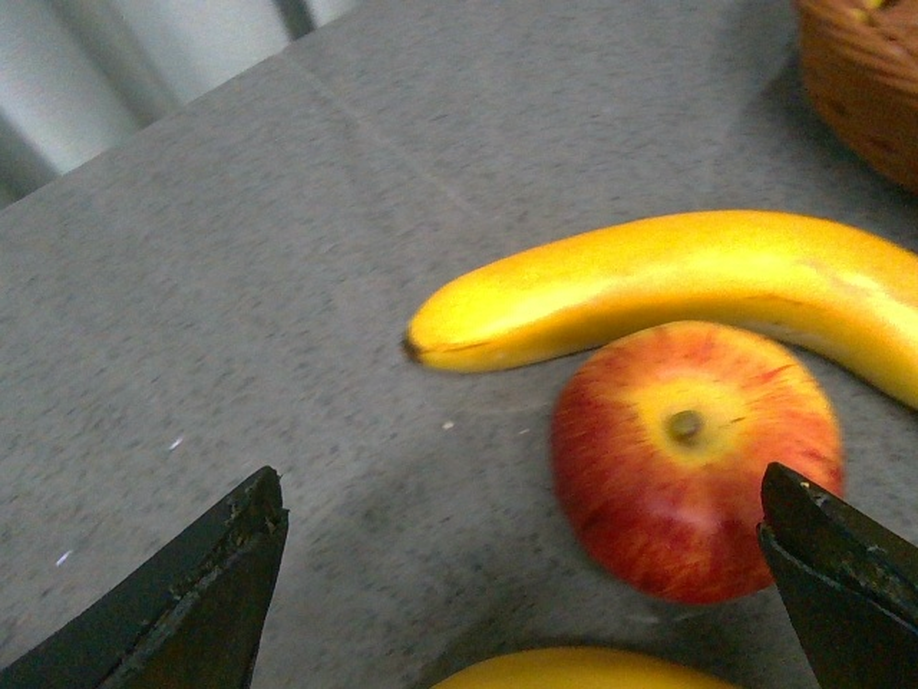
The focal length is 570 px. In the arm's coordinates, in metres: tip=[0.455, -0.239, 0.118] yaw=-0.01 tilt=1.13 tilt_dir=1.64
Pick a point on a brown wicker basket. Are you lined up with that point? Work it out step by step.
Brown wicker basket: pixel (858, 43)
Where the gripper would land if it went straight down: (530, 589)
Gap right in the image ≈ 0.125 m
Gap up in the image ≈ 0.162 m
Image right, in the arm's axes = (cos(yaw), sin(yaw)) = (cos(-0.01), sin(-0.01)) = (1.000, -0.010)
Image up, in the arm's axes = (-sin(yaw), cos(yaw)) = (0.010, 1.000)
Move = gap right × image right + gap up × image up = 0.125 × (1.000, -0.010) + 0.162 × (0.010, 1.000) = (0.127, 0.161) m
Target = tip + move = (0.455, -0.239) + (0.127, 0.161) = (0.582, -0.078) m
Length of the move = √(0.127² + 0.161²) = 0.205 m
Lined up (within 0.02 m)? 0.205 ≥ 0.02, so no
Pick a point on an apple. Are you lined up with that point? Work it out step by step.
Apple: pixel (670, 422)
Where the gripper would land if it went straight down: (530, 589)
Gap right in the image ≈ 0.036 m
Gap up in the image ≈ 0.022 m
Image right, in the arm's axes = (cos(yaw), sin(yaw)) = (cos(-0.01), sin(-0.01)) = (1.000, -0.010)
Image up, in the arm's axes = (-sin(yaw), cos(yaw)) = (0.010, 1.000)
Move = gap right × image right + gap up × image up = 0.036 × (1.000, -0.010) + 0.022 × (0.010, 1.000) = (0.036, 0.022) m
Target = tip + move = (0.455, -0.239) + (0.036, 0.022) = (0.491, -0.217) m
Length of the move = √(0.036² + 0.022²) = 0.042 m
Lined up (within 0.02 m)? 0.042 ≥ 0.02, so no
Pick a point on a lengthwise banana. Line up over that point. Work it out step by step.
Lengthwise banana: pixel (821, 286)
Where the gripper would land if it went straight down: (530, 589)
Gap right in the image ≈ 0.095 m
Gap up in the image ≈ 0.078 m
Image right, in the arm's axes = (cos(yaw), sin(yaw)) = (cos(-0.01), sin(-0.01)) = (1.000, -0.010)
Image up, in the arm's axes = (-sin(yaw), cos(yaw)) = (0.010, 1.000)
Move = gap right × image right + gap up × image up = 0.095 × (1.000, -0.010) + 0.078 × (0.010, 1.000) = (0.096, 0.077) m
Target = tip + move = (0.455, -0.239) + (0.096, 0.077) = (0.551, -0.162) m
Length of the move = √(0.096² + 0.077²) = 0.123 m
Lined up before the move (within 0.02 m)? 0.123 ≥ 0.02, so no
